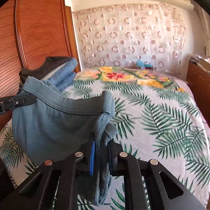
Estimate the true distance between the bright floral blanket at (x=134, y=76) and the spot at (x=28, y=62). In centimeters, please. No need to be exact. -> 114 cm
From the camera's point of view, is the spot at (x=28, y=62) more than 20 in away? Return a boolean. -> true
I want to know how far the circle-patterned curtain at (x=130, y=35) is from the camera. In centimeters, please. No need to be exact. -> 152 cm
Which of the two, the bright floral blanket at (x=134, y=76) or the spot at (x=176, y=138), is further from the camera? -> the bright floral blanket at (x=134, y=76)
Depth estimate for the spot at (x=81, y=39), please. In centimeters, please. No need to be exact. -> 184 cm
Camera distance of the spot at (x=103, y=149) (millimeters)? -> 101 mm
